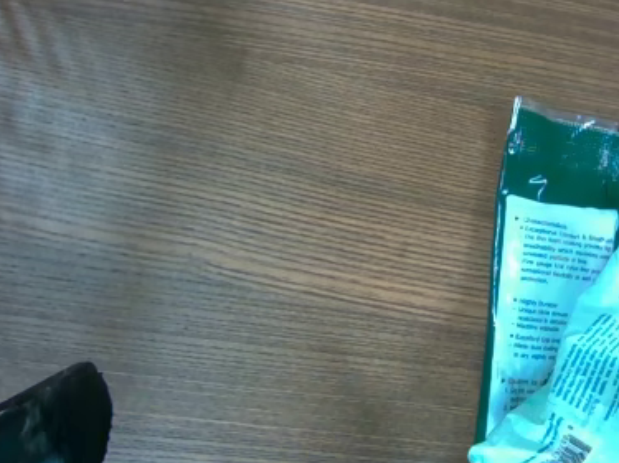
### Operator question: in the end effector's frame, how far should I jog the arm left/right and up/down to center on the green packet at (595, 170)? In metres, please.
The gripper should go 0.096 metres right and 0.024 metres down.

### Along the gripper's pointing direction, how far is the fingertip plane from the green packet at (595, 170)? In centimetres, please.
Estimated 16.0 centimetres.

